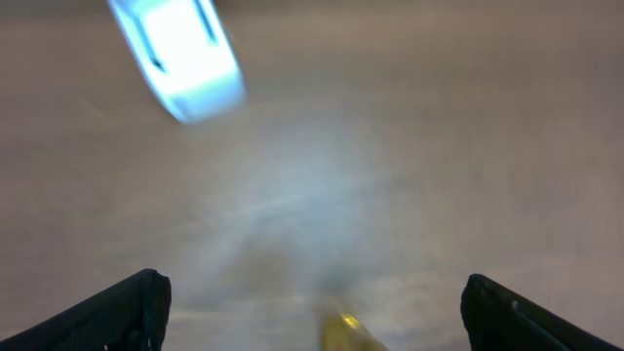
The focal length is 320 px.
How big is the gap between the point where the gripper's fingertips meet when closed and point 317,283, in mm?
270

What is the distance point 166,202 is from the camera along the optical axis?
355 millimetres

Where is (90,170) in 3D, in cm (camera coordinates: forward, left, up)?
(35.5, 25.2, 0.7)

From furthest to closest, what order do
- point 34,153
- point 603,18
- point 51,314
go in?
point 603,18 > point 34,153 > point 51,314

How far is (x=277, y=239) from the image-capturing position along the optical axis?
1.173ft

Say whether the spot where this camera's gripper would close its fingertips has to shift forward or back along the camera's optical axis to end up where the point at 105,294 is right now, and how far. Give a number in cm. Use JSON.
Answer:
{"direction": "back", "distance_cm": 2.1}

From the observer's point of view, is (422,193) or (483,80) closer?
(422,193)

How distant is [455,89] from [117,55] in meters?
0.436

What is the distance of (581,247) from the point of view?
1.276 feet

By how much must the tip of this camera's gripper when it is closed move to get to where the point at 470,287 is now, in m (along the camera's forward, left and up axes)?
(-0.003, -0.047, 0.001)

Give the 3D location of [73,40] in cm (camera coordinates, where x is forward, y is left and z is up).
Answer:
(38.8, 29.7, 16.8)

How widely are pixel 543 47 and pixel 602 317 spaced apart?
1.187 feet

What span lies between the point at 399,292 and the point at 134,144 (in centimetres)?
34.9

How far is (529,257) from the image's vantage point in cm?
38.0

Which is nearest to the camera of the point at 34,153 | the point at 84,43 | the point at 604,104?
the point at 34,153

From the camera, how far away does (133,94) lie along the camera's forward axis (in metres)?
0.380

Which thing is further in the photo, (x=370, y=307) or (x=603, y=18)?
(x=603, y=18)

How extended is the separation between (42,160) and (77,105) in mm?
73

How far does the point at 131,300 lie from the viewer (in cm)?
7.9

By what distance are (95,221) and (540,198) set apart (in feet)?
1.742

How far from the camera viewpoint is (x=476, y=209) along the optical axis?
387 mm

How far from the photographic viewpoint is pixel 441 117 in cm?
41.1

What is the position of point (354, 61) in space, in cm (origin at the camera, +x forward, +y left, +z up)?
(41.7, -5.4, 15.1)

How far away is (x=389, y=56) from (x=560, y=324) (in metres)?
0.411

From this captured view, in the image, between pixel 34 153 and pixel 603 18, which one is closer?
pixel 34 153

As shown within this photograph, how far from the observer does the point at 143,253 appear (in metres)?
0.341

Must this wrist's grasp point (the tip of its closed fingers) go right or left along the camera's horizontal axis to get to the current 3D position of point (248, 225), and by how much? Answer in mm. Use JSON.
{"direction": "left", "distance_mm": 73}
